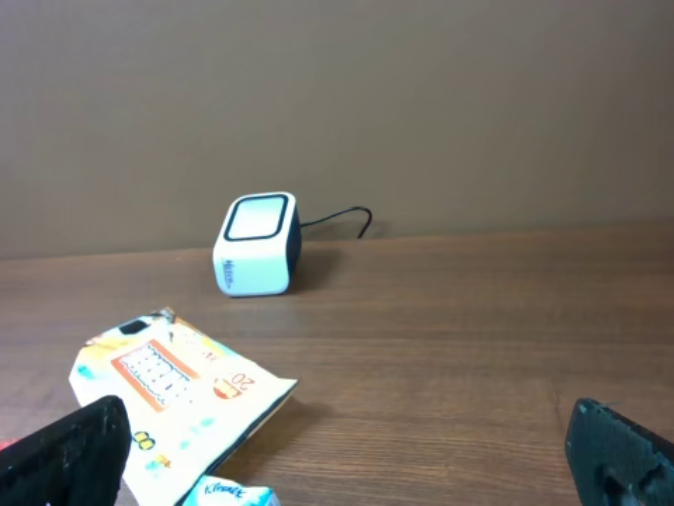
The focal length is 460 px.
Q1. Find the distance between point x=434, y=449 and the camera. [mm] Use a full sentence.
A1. The distance from the camera to point x=434, y=449 is 305 millimeters.

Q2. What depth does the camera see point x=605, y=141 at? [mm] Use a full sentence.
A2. Point x=605, y=141 appears at a camera distance of 542 millimeters.

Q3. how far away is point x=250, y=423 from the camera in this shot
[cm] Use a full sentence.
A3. Point x=250, y=423 is at a depth of 31.9 centimeters.

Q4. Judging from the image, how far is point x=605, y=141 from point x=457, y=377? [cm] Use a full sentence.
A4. The Euclidean distance from point x=605, y=141 to point x=457, y=377 measures 37.6 centimeters.

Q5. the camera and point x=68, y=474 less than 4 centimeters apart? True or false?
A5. False.

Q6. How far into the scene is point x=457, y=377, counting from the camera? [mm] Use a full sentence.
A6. Point x=457, y=377 appears at a camera distance of 363 millimeters.

